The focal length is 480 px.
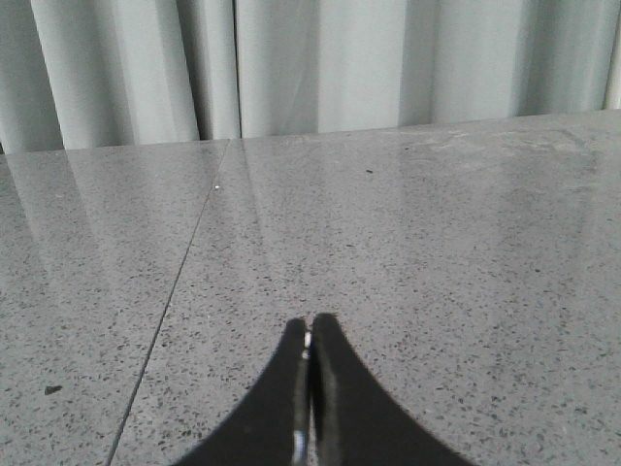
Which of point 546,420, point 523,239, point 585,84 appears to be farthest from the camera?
point 585,84

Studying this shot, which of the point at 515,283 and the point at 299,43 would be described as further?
the point at 299,43

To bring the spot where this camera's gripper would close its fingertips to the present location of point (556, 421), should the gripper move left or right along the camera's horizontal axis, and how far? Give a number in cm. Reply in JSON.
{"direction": "right", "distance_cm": 10.1}

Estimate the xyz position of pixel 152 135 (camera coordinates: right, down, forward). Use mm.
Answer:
(-221, -123, 685)

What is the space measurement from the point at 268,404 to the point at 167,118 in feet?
2.119

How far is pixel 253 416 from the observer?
7.3cm

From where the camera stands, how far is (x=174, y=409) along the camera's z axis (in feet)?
0.723

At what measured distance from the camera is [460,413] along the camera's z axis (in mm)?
208

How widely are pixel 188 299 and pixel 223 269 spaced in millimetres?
40

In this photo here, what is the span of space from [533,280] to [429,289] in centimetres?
6.6

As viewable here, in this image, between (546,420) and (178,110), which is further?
(178,110)

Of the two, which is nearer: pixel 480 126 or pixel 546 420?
pixel 546 420

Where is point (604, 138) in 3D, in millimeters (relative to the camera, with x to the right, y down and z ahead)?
(355, -100, 576)

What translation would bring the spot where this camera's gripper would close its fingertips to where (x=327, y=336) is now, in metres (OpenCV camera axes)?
(0.001, -0.008, -0.016)

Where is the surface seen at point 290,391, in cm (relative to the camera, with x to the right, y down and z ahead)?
(-0.3, 2.8, 8.0)

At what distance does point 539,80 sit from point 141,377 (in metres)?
0.682

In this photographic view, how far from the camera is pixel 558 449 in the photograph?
189 millimetres

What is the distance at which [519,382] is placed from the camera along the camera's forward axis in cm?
22.2

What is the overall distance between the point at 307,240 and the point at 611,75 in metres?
0.594

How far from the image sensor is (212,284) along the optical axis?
318 millimetres

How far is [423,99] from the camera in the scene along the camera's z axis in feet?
2.276

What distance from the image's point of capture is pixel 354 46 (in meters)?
0.648

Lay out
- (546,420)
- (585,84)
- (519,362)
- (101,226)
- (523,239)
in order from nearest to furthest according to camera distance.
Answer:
(546,420) → (519,362) → (523,239) → (101,226) → (585,84)

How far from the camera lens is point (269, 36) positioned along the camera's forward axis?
2.065ft

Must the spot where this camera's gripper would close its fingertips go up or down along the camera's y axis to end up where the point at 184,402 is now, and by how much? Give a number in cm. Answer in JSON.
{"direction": "down", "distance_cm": 5.2}

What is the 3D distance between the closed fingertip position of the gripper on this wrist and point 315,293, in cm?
18.5
